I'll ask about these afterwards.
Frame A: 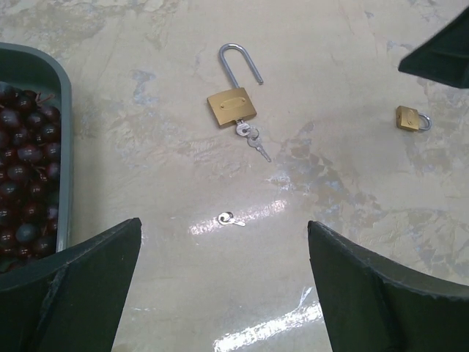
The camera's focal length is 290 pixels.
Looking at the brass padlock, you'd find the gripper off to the left in this shot.
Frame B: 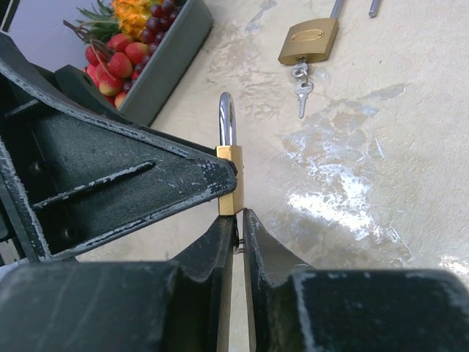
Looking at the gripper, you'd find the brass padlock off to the right in this shot.
